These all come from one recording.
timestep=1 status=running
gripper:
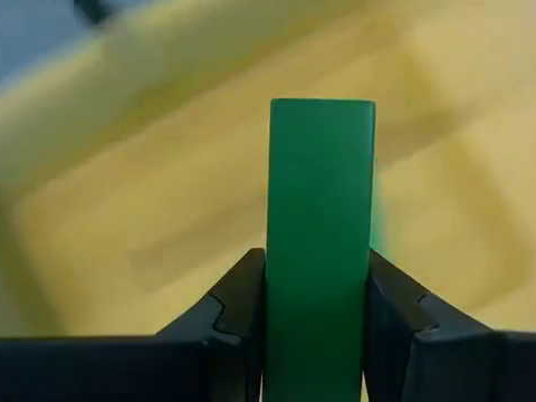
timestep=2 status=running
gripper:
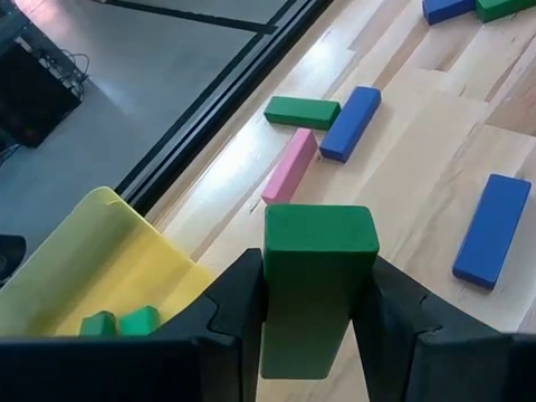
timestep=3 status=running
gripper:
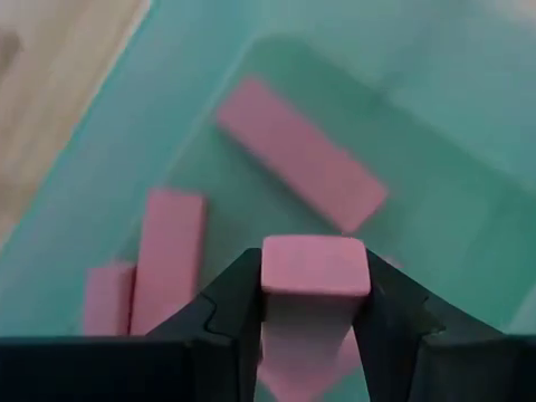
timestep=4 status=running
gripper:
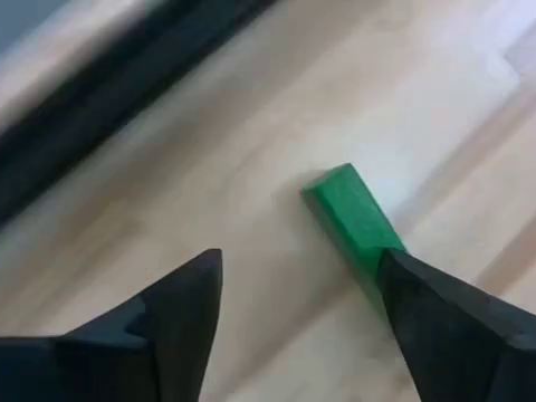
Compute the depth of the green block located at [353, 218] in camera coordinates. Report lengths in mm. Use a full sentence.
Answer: Looking through the camera, the green block located at [353, 218] is about 118 mm away.
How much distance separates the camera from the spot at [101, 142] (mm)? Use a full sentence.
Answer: The spot at [101, 142] has a depth from the camera of 126 mm.
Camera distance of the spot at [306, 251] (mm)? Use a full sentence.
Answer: Relative to the camera, the spot at [306, 251] sits at a depth of 129 mm.
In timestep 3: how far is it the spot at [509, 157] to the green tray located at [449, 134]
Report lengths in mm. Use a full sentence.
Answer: The distance separating the spot at [509, 157] and the green tray located at [449, 134] is roughly 31 mm.
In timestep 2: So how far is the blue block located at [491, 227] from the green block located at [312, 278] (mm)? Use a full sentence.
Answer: The straight-line distance between the blue block located at [491, 227] and the green block located at [312, 278] is 192 mm.
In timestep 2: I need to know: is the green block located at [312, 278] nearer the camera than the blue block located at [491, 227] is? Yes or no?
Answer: yes
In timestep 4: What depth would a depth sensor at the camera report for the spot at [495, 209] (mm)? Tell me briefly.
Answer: The scene depth at the spot at [495, 209] is 133 mm.
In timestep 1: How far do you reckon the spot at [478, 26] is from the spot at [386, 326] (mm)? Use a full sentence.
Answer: The segment joining the spot at [478, 26] and the spot at [386, 326] has a length of 183 mm.
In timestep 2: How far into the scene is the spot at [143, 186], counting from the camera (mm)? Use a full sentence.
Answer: Seen from the camera, the spot at [143, 186] lies at a depth of 380 mm.
